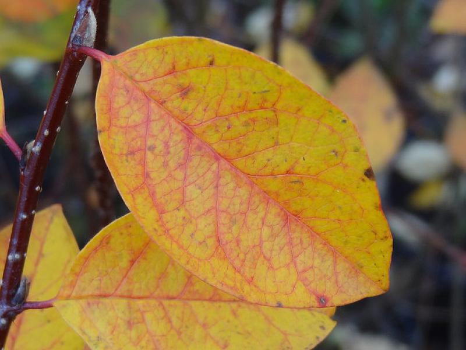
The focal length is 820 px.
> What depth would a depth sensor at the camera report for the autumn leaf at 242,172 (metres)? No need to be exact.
0.16 metres from the camera.
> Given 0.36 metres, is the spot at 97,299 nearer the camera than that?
Yes
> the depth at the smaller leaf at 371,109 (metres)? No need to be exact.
0.27 metres, roughly.
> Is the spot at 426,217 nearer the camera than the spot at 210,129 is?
No
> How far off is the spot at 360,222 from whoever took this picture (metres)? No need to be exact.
It's 0.16 metres away.
